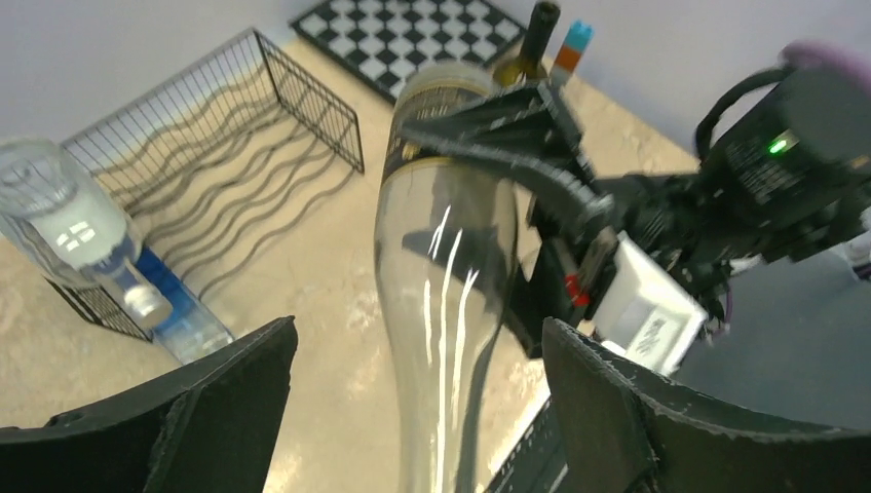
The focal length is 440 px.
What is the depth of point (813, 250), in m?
0.255
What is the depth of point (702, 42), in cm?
67.3
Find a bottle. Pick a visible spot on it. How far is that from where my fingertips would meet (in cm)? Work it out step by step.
Where the fingertips would meet: pixel (418, 323), depth ≈ 14.8 cm
Bottle: pixel (446, 220), depth ≈ 21.8 cm
Ahead = object depth - fingertip depth = 21.8 - 14.8 = 7.0 cm
Right of the fingertips ≈ 1.0 cm
Down from the fingertips ≈ -3.9 cm
Straight-line distance = √(ahead² + right² + down²) = √(7.0² + 1.0² + (-3.9)²) = 8.1 cm
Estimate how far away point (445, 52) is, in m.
0.789
